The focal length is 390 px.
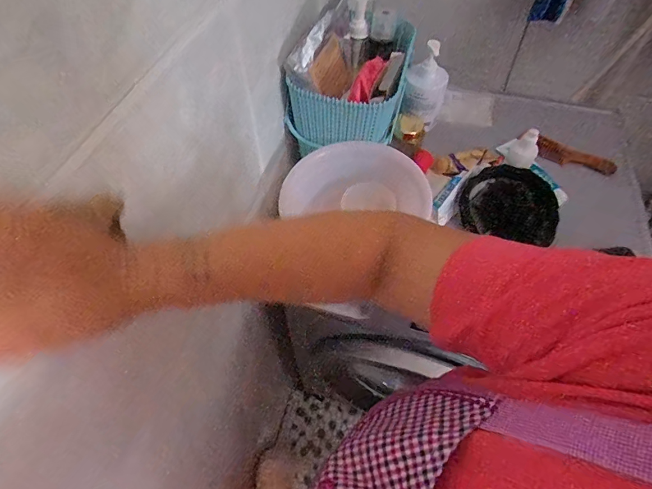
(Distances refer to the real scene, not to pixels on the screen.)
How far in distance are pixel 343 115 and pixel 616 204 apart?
56.0cm

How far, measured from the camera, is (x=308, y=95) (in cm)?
58.9

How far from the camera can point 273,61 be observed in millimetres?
567

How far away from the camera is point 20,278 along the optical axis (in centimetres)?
22.4

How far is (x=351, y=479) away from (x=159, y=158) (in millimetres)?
308

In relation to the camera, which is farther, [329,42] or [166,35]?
[329,42]

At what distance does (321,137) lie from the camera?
65.0cm

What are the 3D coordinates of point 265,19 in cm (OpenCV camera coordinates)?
(-8.0, -30.0, 51.9)

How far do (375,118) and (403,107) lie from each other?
198 mm

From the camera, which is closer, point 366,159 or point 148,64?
point 148,64

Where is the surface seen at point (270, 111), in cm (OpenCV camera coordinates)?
(-8.4, -20.0, 58.8)

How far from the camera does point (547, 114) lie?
0.832 meters

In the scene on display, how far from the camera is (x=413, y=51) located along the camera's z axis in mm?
686

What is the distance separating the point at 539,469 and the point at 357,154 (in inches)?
19.37

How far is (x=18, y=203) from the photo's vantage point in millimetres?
228

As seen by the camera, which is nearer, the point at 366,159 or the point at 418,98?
the point at 366,159

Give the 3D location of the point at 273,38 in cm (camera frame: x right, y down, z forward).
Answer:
(-7.5, -29.4, 55.7)

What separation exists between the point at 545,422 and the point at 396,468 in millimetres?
91

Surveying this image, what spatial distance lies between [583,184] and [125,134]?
768 mm

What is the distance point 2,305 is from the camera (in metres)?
0.215

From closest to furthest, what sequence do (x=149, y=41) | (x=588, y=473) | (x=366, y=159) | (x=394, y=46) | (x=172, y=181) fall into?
(x=588, y=473) → (x=149, y=41) → (x=172, y=181) → (x=366, y=159) → (x=394, y=46)

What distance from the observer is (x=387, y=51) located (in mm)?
702

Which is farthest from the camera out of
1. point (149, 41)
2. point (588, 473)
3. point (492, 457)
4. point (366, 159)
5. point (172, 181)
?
point (366, 159)
